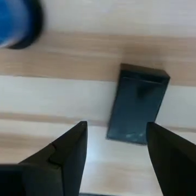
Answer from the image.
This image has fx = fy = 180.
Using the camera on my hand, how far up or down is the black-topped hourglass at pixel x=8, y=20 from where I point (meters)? Up 0.062 metres.
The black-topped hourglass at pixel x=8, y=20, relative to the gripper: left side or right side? Left.
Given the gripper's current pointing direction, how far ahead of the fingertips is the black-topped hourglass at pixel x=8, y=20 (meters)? About 0.012 metres.
